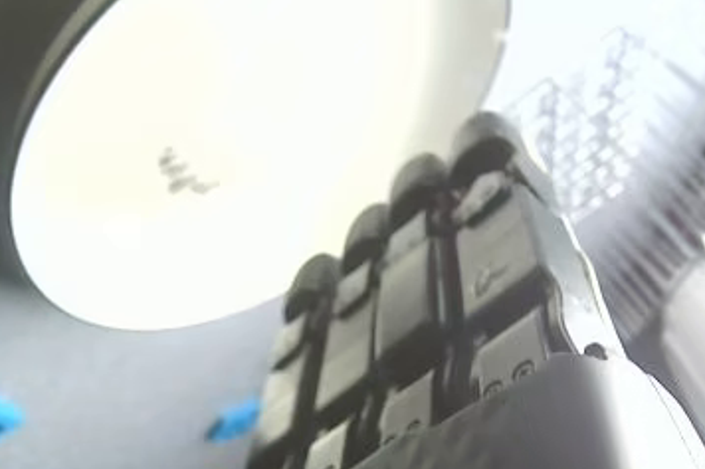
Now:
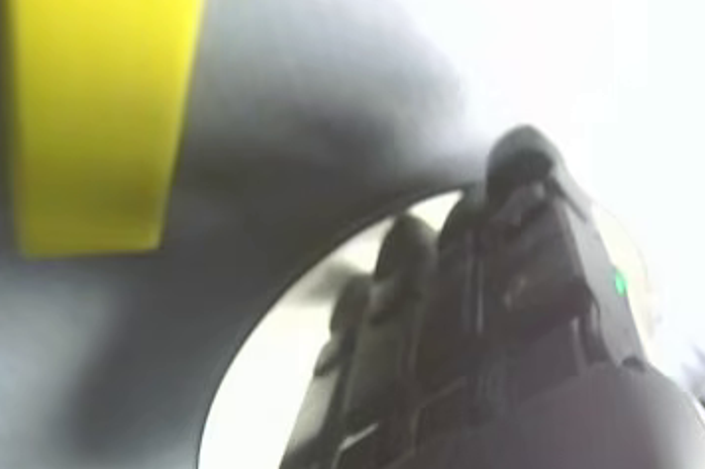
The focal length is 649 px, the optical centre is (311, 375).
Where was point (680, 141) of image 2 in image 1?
out of view
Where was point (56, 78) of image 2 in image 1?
out of view
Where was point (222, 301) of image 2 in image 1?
[31, 16]
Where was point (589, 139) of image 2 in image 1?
out of view
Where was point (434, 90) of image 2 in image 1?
out of view
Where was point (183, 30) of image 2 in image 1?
out of view
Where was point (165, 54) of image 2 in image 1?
out of view
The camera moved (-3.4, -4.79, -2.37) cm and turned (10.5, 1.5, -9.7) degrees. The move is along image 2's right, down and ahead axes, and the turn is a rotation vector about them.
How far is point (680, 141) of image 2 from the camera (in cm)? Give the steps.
In image 1: out of view, so can't triangulate
Estimated depth ≈ 23.5 cm
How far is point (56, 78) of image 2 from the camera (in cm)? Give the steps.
In image 1: out of view, so can't triangulate
Estimated depth ≈ 10.3 cm
